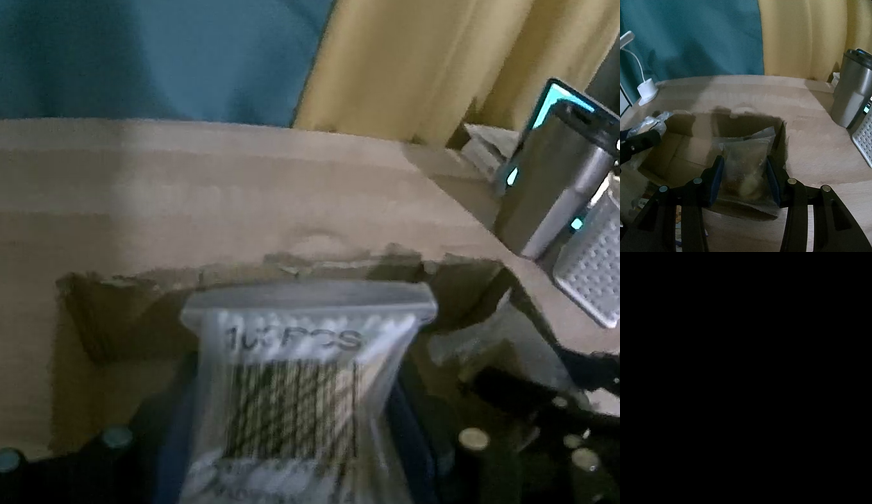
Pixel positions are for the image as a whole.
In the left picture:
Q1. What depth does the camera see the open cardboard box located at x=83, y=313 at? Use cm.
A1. 16 cm

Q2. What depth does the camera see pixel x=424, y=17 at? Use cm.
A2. 36 cm

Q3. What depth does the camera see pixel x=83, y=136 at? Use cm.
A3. 34 cm

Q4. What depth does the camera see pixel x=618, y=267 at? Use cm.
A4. 30 cm

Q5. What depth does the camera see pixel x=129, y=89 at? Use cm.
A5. 36 cm

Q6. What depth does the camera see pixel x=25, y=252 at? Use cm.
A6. 22 cm

